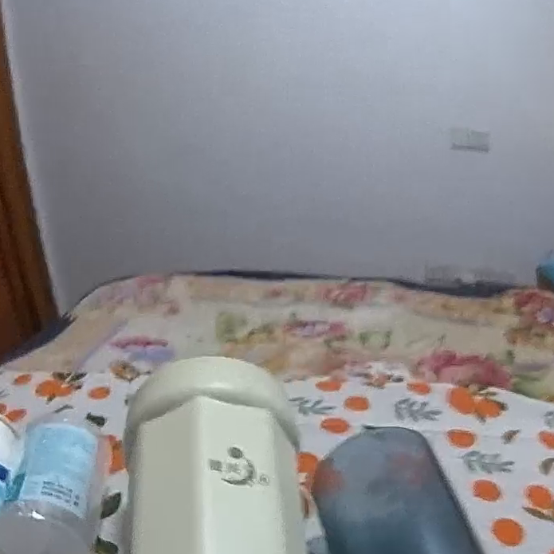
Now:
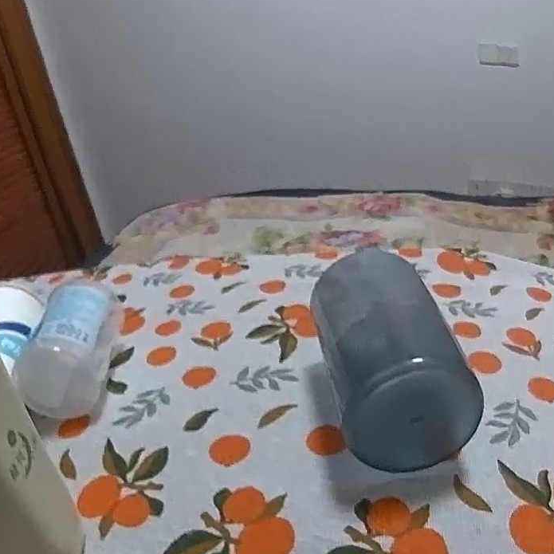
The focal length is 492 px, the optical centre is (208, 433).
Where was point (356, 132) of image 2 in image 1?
[321, 212]
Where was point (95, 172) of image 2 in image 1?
[54, 234]
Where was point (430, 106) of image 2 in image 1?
[396, 189]
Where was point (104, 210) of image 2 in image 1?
[60, 275]
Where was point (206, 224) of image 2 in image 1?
[167, 304]
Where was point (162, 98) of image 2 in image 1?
[129, 163]
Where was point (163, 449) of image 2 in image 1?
out of view
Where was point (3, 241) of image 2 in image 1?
out of view
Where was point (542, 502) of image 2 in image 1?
out of view
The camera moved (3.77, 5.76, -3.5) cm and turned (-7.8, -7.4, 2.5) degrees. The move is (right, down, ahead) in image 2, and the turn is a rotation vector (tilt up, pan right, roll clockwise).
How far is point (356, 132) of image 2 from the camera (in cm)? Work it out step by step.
In image 1: (321, 212)
Lens distortion: too large to triangulate
Depth by eye ≈ 170.0 cm
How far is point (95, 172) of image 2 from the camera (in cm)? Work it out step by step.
In image 1: (54, 234)
Lens distortion: too large to triangulate
Depth by eye ≈ 218.6 cm
